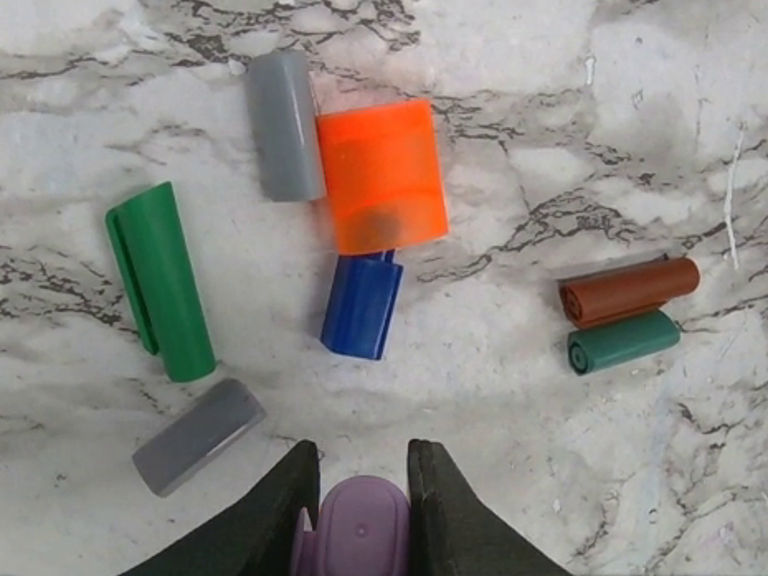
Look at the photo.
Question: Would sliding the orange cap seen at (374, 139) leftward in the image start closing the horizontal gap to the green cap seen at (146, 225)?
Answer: yes

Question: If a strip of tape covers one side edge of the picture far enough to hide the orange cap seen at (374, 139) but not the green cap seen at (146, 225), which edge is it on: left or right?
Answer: right

